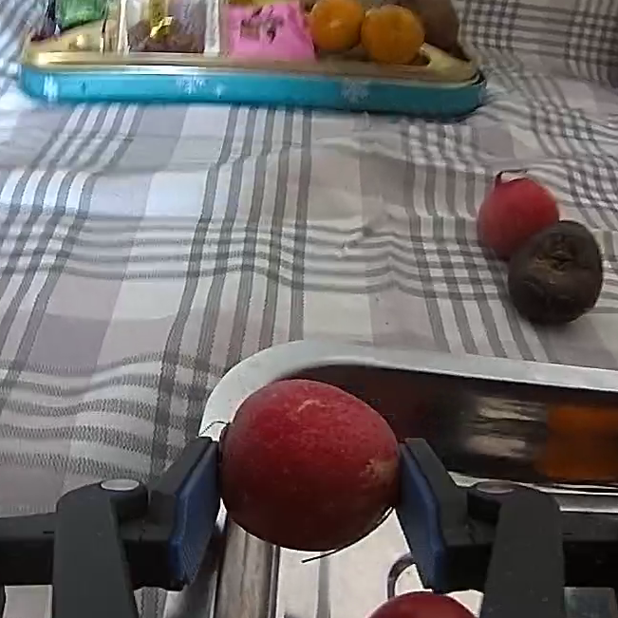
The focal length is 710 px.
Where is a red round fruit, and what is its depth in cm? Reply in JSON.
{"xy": [308, 463], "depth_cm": 13.2}
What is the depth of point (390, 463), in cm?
13.5
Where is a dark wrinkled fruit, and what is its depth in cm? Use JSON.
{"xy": [554, 271], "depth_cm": 26.8}
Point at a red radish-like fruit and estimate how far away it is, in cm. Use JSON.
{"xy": [516, 212], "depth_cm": 29.4}
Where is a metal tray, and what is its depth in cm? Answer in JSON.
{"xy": [505, 373], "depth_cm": 22.5}
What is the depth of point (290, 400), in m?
0.142
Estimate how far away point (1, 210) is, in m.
0.291
